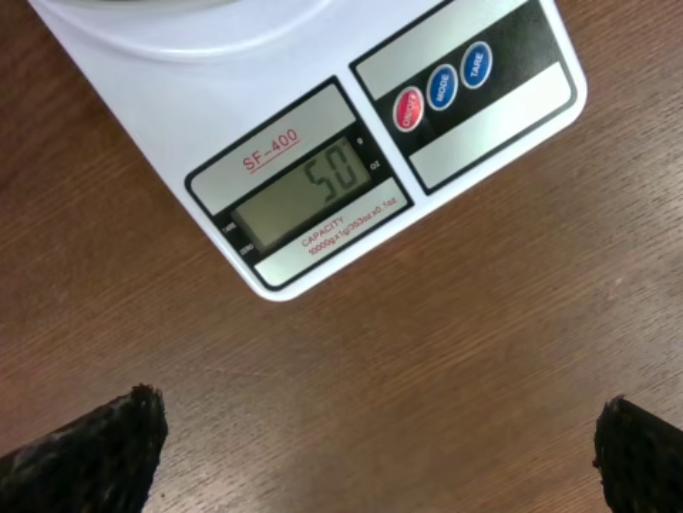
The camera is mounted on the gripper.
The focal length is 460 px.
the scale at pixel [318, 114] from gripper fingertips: 11 cm.
